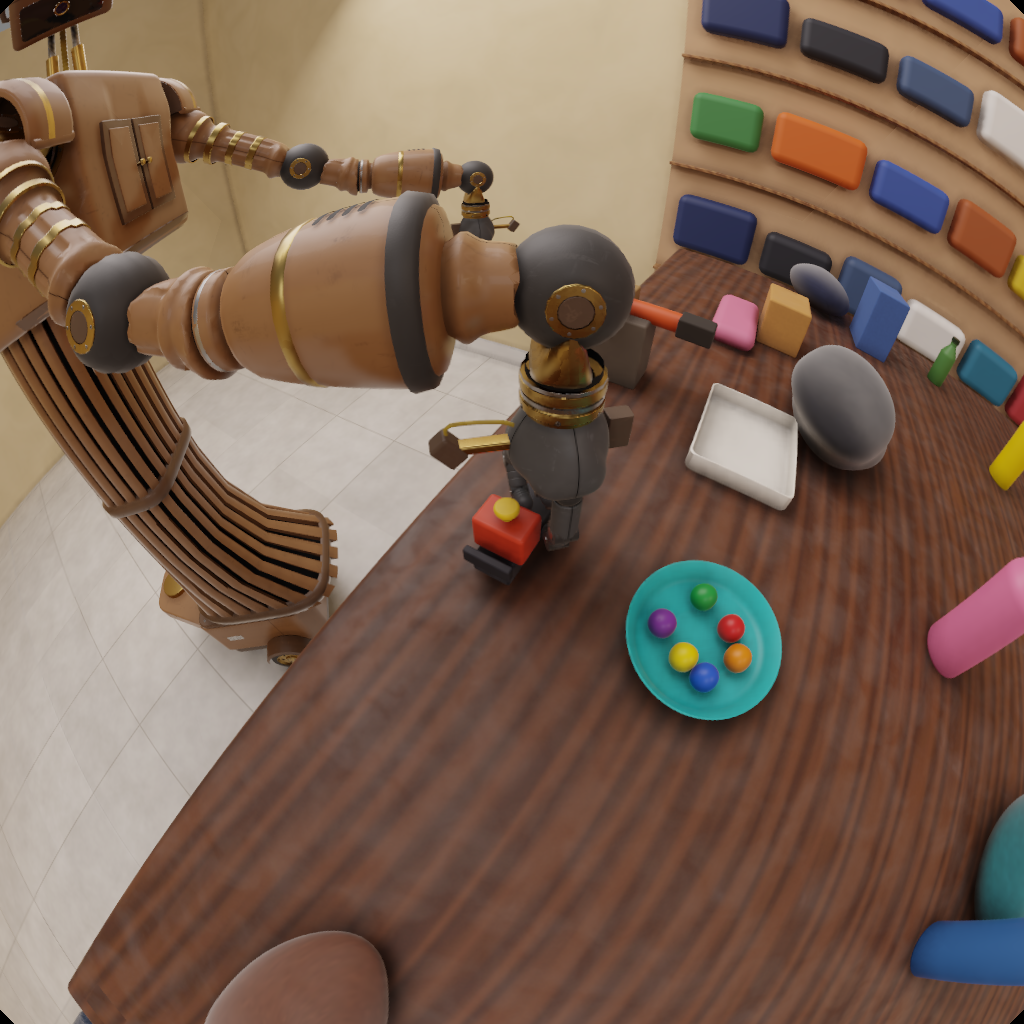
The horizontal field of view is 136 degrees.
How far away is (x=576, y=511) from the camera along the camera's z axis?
0.325 metres

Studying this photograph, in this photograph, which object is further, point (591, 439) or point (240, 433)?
point (240, 433)

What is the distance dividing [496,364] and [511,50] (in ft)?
5.024

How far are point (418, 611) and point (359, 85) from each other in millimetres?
2389

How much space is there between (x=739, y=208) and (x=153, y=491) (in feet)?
5.814

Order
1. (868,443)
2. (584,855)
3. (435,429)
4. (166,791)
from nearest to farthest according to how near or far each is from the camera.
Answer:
(584,855)
(868,443)
(166,791)
(435,429)

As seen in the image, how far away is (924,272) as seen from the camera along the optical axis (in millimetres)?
760

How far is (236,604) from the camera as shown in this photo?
935mm

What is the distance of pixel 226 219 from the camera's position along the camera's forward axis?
7.241ft

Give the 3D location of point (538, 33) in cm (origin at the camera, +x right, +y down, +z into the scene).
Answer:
(9.6, -172.7, 85.2)

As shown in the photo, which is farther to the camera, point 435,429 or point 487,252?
point 435,429

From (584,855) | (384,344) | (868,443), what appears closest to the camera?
(384,344)

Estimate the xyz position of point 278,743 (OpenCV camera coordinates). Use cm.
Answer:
(-19.8, 19.6, 29.1)

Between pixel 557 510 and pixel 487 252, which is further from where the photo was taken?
pixel 557 510

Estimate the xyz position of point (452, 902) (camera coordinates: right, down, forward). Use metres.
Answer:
(-0.044, 0.286, 0.221)

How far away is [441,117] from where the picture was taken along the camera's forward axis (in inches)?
50.30

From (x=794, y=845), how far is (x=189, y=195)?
3899 millimetres

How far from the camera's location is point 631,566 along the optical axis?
40.5cm

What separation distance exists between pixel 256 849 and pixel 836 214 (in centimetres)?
182.0

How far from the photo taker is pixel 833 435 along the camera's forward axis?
0.423 meters

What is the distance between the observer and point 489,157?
1359 millimetres

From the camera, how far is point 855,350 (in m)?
0.762

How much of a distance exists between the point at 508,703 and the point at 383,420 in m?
1.723
